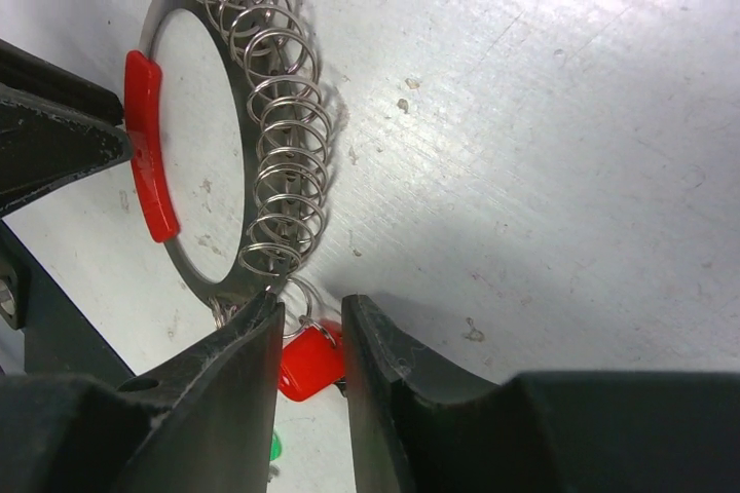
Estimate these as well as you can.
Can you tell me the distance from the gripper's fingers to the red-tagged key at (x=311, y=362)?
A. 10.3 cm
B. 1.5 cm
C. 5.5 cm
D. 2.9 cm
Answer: D
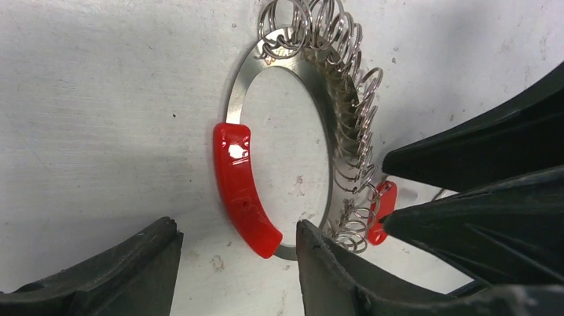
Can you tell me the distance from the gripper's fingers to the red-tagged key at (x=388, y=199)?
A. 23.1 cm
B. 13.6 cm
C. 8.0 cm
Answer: B
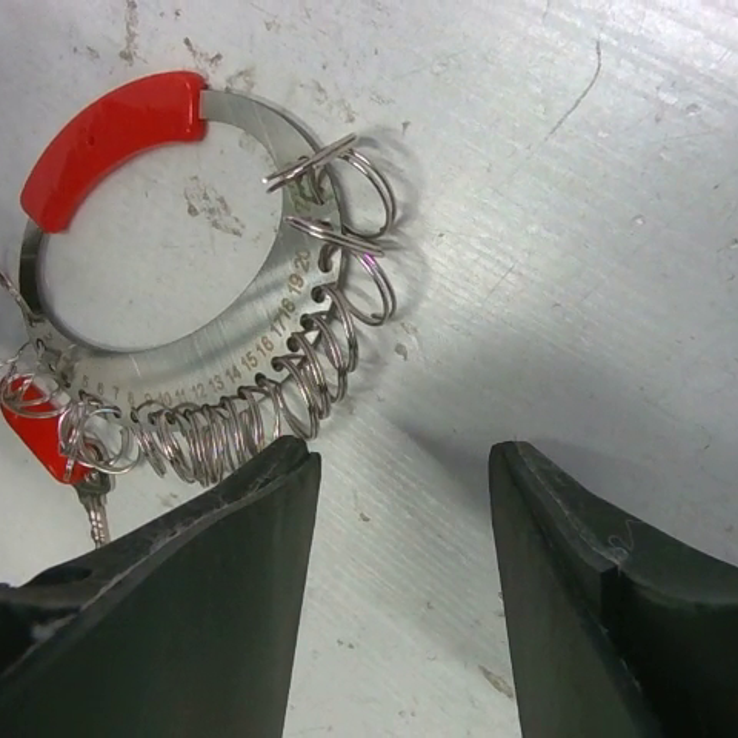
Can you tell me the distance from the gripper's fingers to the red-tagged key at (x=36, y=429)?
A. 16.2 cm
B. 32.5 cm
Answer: A
